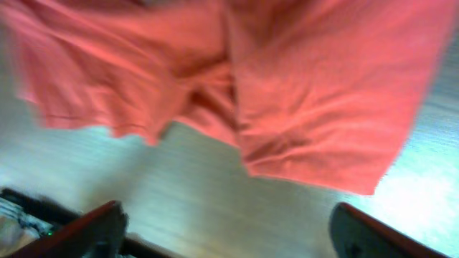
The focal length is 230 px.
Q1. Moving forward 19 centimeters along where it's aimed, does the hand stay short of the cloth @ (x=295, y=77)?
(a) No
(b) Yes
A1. a

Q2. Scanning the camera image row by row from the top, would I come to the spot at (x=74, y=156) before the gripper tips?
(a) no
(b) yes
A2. b

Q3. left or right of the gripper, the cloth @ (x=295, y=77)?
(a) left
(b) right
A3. b

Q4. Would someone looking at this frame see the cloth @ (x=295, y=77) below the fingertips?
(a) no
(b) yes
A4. a

